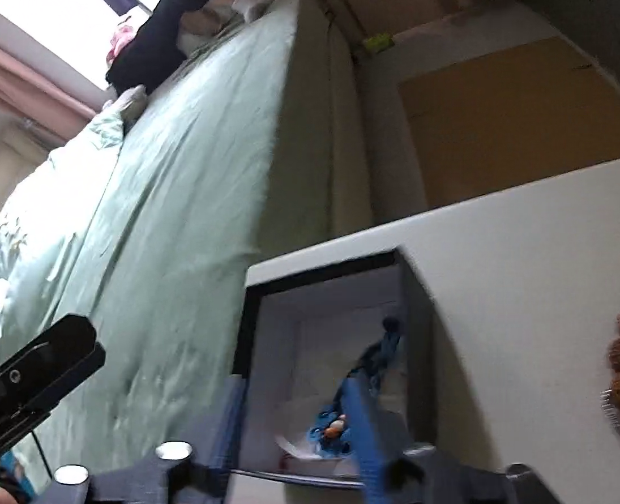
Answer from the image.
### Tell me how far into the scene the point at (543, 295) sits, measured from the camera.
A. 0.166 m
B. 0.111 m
A. 0.166 m

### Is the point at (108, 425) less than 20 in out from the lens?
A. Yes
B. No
A. Yes

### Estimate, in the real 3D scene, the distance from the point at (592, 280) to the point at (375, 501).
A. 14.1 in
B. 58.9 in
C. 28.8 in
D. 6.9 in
D. 6.9 in

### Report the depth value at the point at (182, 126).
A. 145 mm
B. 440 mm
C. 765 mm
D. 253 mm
C. 765 mm

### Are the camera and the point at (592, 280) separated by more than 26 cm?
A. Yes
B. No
B. No

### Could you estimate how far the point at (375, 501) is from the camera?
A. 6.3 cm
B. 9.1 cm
A. 6.3 cm

